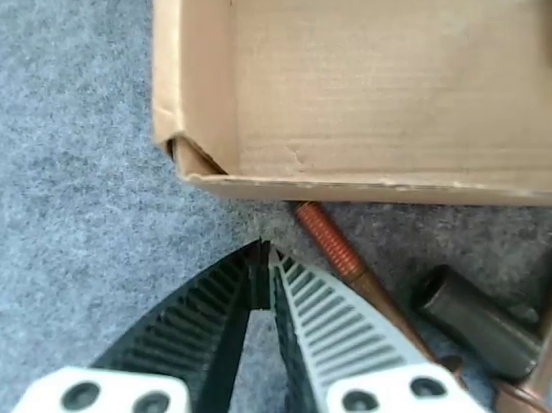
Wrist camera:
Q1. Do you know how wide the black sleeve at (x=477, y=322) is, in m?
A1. 0.015m.

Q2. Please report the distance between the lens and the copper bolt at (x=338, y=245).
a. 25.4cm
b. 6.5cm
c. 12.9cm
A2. c

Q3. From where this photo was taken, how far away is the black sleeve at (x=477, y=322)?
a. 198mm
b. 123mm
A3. b

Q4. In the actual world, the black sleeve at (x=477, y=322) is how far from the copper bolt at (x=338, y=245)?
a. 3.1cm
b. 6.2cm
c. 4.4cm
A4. c

